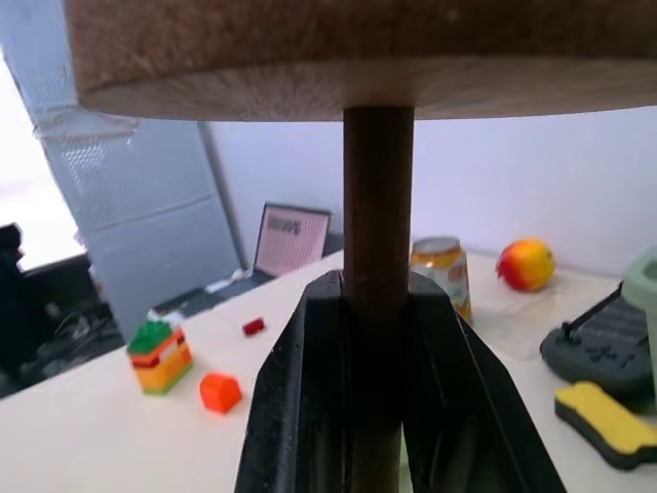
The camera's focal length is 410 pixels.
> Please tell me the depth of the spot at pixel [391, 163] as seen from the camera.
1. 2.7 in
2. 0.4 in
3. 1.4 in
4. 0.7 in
1
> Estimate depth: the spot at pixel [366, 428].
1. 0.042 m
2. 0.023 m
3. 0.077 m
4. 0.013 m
3
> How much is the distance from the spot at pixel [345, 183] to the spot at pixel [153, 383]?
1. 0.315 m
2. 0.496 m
2
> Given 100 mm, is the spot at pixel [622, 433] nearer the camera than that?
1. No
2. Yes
1
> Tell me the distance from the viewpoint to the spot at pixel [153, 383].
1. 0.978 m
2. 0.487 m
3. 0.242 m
2
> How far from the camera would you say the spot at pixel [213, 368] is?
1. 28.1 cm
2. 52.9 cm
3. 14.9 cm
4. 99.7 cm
2
